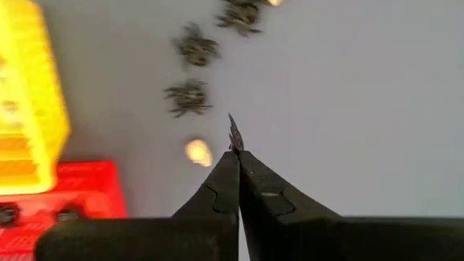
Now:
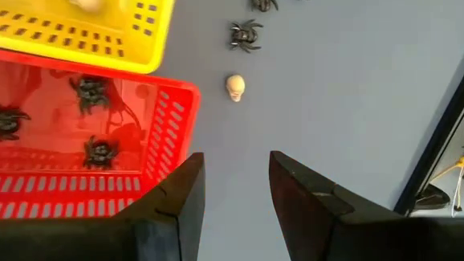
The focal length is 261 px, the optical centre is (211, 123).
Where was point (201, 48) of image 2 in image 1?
[144, 123]
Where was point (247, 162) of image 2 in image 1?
hidden
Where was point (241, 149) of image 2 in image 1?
hidden
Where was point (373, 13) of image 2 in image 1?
[387, 8]
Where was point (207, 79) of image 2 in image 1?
[164, 150]
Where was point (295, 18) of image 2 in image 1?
[252, 57]
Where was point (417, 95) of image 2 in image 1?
out of view
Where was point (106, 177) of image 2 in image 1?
hidden
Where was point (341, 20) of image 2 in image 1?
[329, 37]
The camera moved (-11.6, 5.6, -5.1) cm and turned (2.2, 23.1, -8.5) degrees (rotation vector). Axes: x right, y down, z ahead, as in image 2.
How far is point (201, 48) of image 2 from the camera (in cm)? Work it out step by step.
In image 1: (144, 123)
Lens distortion: small
Without the rotation = (144, 123) rotated by (-2.2, -23.1, 8.5) degrees = (11, 113)
Shift in x = 11 - 201 = -190 px
Pixels from centre = 11 - 211 = -200 px
Depth = (focal length * move right - pixels from centre * move ahead) / shift = (261 * (-11.6) - (-200) * (-5.1)) / (-190) = (-3027.6 - 1020) / (-190) = -4047.6 / (-190) = 21.3 cm
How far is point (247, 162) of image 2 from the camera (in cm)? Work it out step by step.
In image 1: hidden, so can't triangulate
Estimated depth: about 27.8 cm
